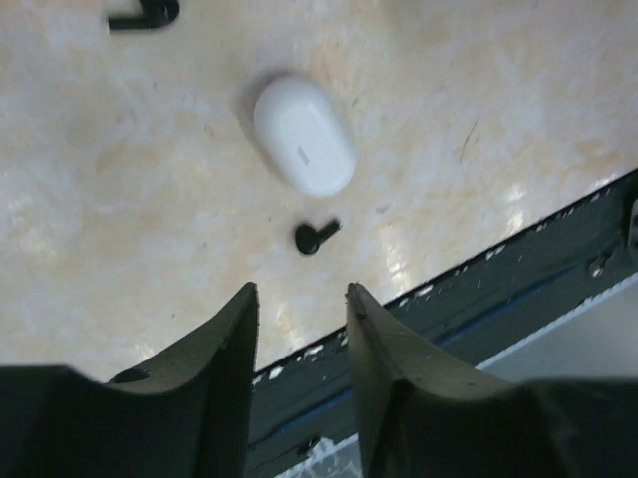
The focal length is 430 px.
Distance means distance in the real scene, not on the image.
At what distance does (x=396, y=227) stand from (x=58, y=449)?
26.5 centimetres

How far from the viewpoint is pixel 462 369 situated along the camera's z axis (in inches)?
3.12

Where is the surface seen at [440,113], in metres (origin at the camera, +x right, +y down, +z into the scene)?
(0.071, -0.075, 0.258)

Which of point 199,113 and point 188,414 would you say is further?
point 199,113

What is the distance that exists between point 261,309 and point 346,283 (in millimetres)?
60

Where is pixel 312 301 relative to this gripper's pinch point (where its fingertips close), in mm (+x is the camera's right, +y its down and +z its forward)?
(1, 23, 145)

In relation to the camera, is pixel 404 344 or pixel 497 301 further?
pixel 497 301

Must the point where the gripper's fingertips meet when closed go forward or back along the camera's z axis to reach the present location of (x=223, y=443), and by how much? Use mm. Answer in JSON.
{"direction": "back", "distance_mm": 63}

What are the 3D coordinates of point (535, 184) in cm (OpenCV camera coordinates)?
(15.7, -4.0, 31.7)

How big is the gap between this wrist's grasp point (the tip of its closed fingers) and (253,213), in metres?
0.107

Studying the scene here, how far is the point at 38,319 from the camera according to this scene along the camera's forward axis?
0.748 feet

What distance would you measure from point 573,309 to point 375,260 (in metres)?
0.233

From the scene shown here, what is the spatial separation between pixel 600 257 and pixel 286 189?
297 millimetres

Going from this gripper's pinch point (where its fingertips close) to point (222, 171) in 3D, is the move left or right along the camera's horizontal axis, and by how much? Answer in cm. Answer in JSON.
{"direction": "left", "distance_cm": 4.5}

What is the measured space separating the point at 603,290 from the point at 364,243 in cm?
26.9

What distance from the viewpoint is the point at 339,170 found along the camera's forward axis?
22.5 cm

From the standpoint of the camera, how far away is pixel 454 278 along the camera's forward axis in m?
0.332

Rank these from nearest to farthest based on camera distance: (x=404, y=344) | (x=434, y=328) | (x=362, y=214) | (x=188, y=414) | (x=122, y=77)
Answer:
(x=188, y=414) → (x=404, y=344) → (x=122, y=77) → (x=362, y=214) → (x=434, y=328)

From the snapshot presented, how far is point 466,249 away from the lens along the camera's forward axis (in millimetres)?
323

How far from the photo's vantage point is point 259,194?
0.790 feet

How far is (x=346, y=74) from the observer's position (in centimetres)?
22.5

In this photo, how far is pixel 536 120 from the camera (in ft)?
0.945

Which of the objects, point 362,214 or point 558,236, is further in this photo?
point 558,236

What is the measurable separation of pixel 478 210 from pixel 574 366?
0.269 metres

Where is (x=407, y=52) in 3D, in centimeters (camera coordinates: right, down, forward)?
(4.7, -10.0, 23.2)

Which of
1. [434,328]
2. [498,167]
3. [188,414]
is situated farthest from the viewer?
[434,328]

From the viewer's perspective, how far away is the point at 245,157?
227 mm
